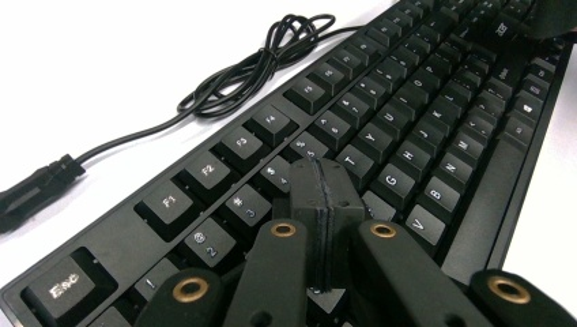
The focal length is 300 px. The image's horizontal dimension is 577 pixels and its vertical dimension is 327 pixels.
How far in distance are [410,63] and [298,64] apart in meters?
0.069

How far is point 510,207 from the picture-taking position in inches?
5.35

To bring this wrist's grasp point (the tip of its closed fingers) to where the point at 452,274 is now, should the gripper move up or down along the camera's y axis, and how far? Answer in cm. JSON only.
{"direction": "down", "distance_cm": 3.2}

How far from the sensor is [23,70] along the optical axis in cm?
15.8

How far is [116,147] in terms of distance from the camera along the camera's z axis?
14.0cm

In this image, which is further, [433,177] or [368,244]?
[433,177]

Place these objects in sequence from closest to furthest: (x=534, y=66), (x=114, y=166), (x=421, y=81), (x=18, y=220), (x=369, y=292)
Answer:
(x=369, y=292) < (x=18, y=220) < (x=114, y=166) < (x=421, y=81) < (x=534, y=66)

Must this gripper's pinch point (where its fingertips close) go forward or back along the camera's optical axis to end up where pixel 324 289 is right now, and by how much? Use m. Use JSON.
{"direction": "back", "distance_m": 0.032}

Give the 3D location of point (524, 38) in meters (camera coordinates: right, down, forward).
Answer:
(0.184, -0.096, 0.227)

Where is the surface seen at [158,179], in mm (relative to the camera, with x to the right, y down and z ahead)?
(-50, 6, 114)

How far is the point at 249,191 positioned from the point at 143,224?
3.9 cm

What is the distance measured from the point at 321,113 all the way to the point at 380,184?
0.149 ft

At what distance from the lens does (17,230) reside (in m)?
0.113

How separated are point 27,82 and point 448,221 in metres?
0.216

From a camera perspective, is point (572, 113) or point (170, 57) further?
point (572, 113)

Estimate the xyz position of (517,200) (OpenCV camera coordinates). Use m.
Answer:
(0.110, 0.018, 0.139)

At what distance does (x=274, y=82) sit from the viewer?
0.594 ft

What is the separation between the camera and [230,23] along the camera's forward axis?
21.0cm

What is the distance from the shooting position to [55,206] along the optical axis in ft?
0.394

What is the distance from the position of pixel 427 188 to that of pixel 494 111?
81 mm

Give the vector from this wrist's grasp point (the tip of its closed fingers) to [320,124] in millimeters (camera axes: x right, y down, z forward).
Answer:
(5, -24, 25)

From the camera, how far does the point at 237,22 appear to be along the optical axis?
0.212 m

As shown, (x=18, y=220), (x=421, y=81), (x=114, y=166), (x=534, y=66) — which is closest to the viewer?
(x=18, y=220)

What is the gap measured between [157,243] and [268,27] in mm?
172

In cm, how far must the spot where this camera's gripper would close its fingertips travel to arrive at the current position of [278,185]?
1.5

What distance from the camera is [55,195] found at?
0.386 feet

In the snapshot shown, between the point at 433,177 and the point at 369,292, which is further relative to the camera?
the point at 433,177
